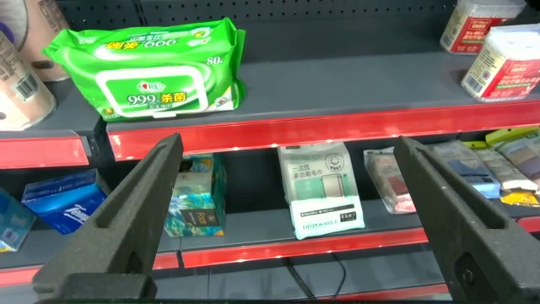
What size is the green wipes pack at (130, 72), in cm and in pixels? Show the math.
Real size ≈ 19.1 cm
Edge pixels: (71, 77), (239, 64)
Apparent size = √((239 − 71)² + (77 − 64)²) = 169 px
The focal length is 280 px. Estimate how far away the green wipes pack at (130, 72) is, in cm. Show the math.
Distance = focal length × real size / apparent size = 280 × 19.1 / 169 = 31.6 cm
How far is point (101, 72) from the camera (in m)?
0.303
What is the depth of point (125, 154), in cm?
37.6
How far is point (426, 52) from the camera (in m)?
0.479
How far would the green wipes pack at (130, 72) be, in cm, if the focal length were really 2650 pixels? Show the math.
Distance = focal length × real size / apparent size = 2650 × 19.1 / 169 = 299.5 cm
